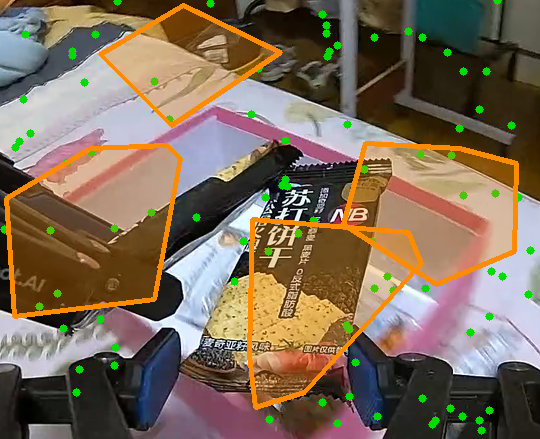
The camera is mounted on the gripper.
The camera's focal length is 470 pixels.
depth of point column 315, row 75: 154.8 cm
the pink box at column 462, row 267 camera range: 28.5 cm
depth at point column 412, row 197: 34.9 cm
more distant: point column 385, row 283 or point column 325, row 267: point column 385, row 283
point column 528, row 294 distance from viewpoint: 38.3 cm
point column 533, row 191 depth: 112.2 cm
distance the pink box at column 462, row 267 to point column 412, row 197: 8.1 cm
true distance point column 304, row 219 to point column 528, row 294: 30.0 cm
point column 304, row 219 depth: 18.8 cm
